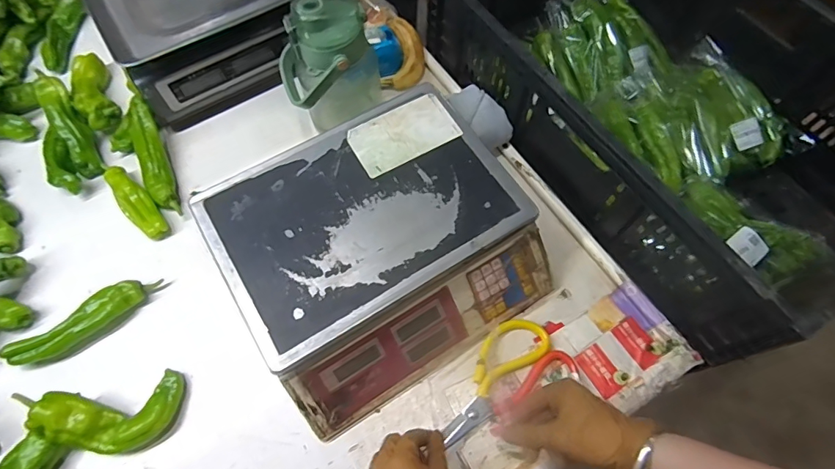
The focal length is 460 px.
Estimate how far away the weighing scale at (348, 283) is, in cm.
56.4
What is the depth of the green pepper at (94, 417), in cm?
50.5
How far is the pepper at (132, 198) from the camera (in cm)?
63.8
